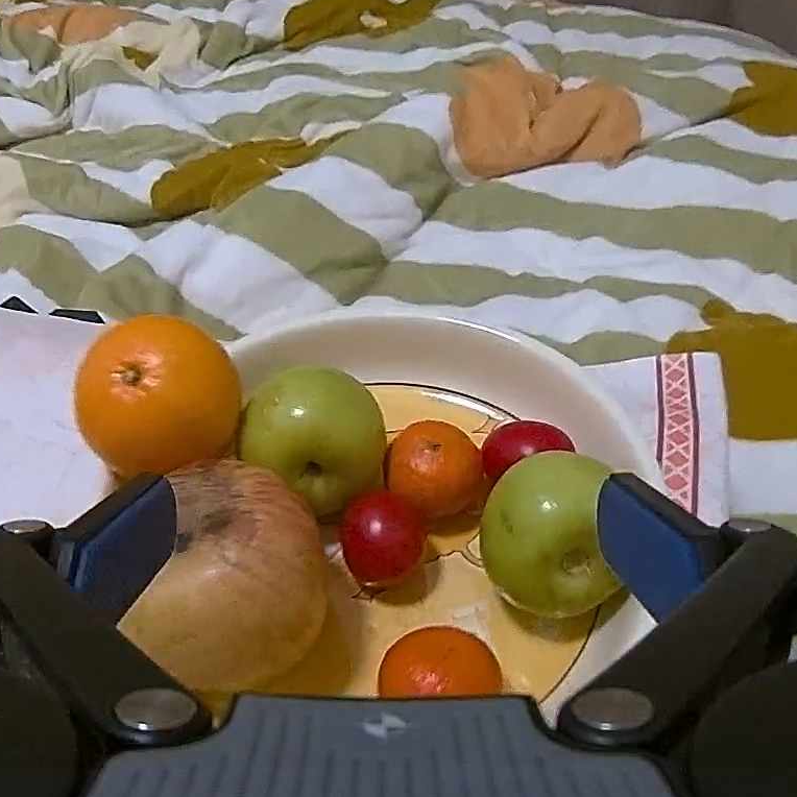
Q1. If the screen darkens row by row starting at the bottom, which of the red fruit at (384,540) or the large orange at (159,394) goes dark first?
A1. the red fruit

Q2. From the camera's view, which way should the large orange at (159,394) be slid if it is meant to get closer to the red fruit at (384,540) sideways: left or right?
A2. right

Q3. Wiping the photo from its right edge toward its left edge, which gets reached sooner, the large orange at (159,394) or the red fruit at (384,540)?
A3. the red fruit

